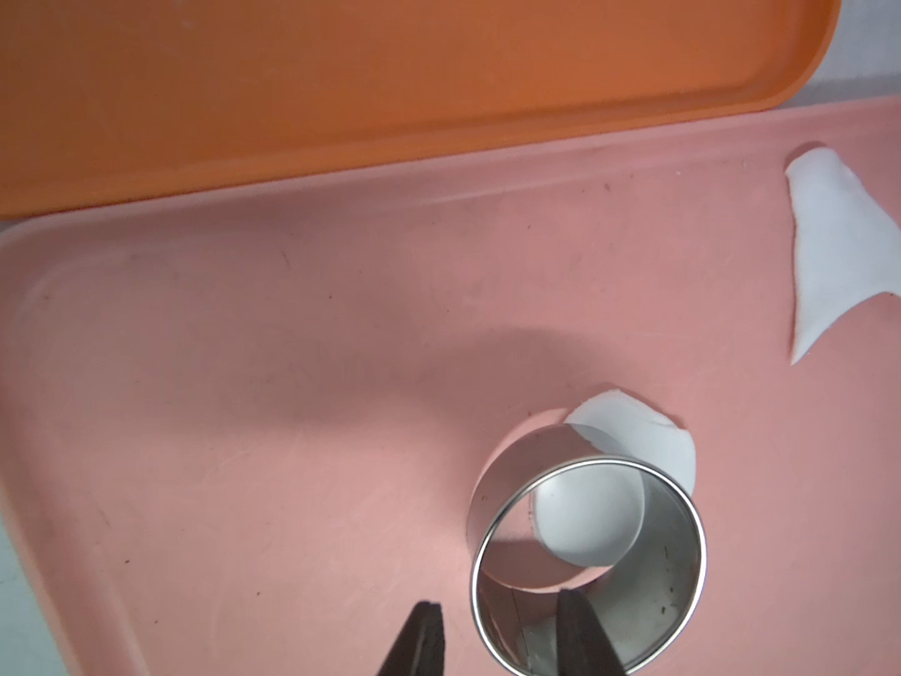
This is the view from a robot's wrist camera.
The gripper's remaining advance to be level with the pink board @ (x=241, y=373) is 5.1 cm.
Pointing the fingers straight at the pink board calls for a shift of 6.9 cm left and 3.0 cm up.
